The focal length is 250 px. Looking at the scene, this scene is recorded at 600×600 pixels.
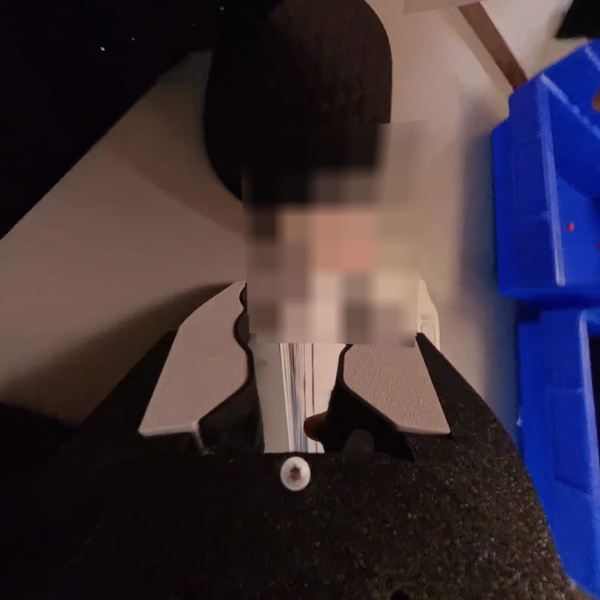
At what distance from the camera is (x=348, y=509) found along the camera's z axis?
0.045 metres

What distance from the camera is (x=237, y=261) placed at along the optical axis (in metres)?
0.150

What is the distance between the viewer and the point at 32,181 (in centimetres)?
11.1

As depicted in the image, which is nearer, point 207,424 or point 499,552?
point 499,552

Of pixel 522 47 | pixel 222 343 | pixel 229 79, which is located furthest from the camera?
pixel 522 47

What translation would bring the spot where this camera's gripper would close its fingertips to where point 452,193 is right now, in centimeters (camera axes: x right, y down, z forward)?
(14.8, -9.3, 9.7)

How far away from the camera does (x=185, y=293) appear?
136mm

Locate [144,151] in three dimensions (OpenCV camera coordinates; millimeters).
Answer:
(-83, -79, 134)

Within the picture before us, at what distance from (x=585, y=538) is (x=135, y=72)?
0.422m

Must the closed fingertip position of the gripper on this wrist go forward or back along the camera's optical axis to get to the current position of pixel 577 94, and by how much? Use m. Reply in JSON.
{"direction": "forward", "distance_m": 0.096}

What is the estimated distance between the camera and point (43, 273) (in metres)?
0.112

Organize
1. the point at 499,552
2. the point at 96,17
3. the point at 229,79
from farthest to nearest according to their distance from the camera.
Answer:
the point at 229,79
the point at 96,17
the point at 499,552

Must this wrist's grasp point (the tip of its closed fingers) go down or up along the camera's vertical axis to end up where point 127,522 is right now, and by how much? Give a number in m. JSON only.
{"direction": "down", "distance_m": 0.047}

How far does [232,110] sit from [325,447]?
0.660 ft

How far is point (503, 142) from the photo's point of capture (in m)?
0.261

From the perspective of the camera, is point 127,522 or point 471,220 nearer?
point 127,522

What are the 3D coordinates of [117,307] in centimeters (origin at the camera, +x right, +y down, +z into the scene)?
(-8.9, 0.3, 12.3)

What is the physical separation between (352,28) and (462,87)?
163 mm

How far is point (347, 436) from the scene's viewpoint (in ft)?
0.422

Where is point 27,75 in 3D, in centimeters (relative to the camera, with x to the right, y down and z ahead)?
(-11.3, -9.4, 10.5)

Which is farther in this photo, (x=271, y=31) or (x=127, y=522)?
(x=271, y=31)

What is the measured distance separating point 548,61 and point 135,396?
1.869 ft

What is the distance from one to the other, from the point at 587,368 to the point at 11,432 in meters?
0.360

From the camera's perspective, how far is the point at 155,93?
0.456 ft

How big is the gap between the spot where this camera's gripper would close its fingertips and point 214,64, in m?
0.135

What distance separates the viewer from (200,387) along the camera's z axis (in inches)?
2.80

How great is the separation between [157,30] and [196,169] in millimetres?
67
